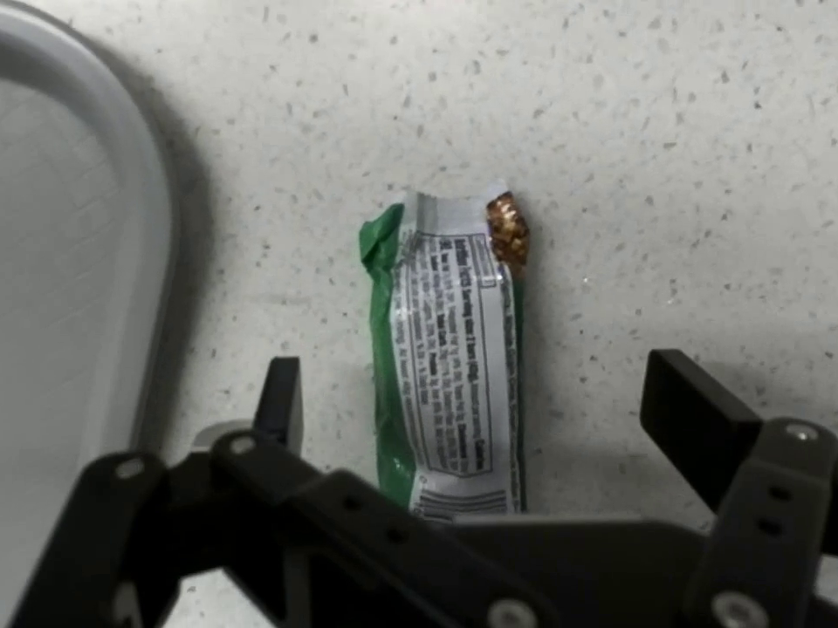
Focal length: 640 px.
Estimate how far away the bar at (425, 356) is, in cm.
17.0
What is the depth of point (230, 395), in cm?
20.1
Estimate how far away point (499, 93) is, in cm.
17.8
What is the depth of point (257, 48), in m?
0.18
